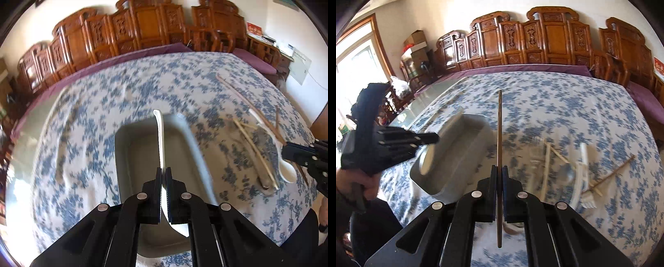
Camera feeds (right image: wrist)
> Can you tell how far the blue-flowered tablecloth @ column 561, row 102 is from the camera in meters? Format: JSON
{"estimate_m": 0.351}
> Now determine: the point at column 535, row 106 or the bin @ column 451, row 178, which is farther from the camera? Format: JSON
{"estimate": "point at column 535, row 106"}
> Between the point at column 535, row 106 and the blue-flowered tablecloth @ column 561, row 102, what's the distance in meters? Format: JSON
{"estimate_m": 0.090}
